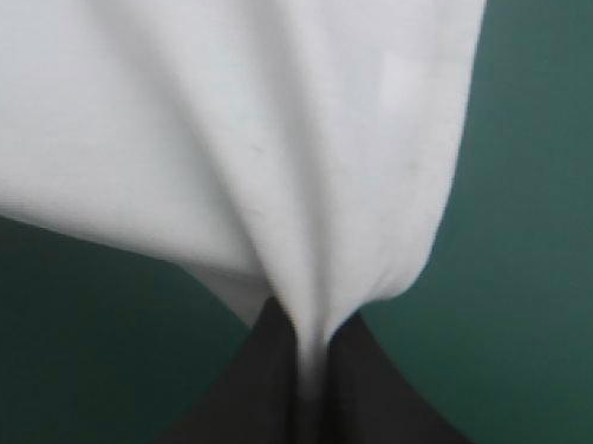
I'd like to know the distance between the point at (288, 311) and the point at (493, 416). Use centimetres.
approximately 16.1 centimeters
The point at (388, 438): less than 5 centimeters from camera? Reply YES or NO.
NO
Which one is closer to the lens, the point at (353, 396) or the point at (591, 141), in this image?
the point at (353, 396)
